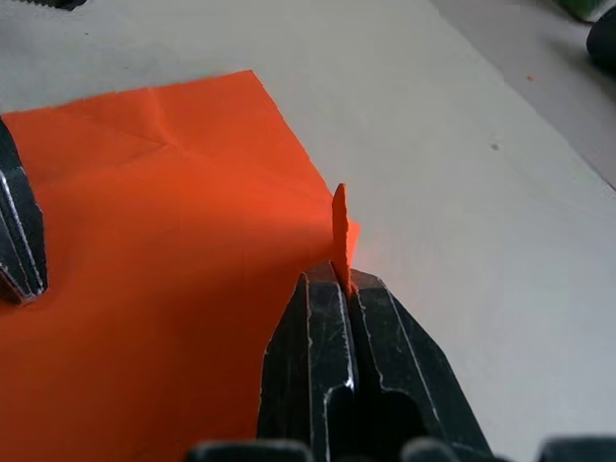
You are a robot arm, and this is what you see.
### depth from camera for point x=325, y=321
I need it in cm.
approximately 7 centimetres

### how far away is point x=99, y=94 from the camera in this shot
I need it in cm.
approximately 14 centimetres

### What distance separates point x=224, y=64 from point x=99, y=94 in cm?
approximately 5 centimetres

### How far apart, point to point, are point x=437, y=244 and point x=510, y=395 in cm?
approximately 5 centimetres

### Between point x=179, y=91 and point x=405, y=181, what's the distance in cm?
approximately 9 centimetres

